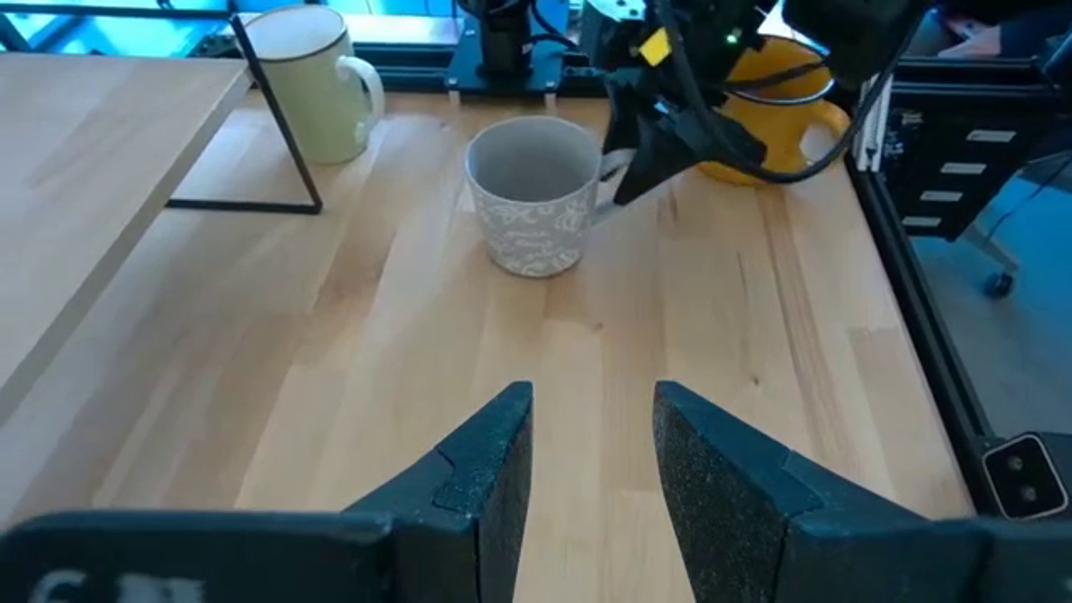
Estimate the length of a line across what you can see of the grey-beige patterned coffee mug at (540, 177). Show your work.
Real size ~ 12.8 cm
Edges: (494, 260), (571, 123)
Apparent size = sqrt((571 - 494)**2 + (260 - 123)**2) = 157 px
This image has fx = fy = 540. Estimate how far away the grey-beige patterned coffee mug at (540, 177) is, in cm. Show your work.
Depth = focal length * real size / apparent size = 540 * 12.8 / 157 = 44.0 cm
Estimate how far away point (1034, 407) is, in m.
1.280
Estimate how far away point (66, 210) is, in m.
0.303
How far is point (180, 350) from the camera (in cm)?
42.5
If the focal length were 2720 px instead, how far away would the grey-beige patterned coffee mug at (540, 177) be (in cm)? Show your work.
Depth = focal length * real size / apparent size = 2720 * 12.8 / 157 = 221.8 cm
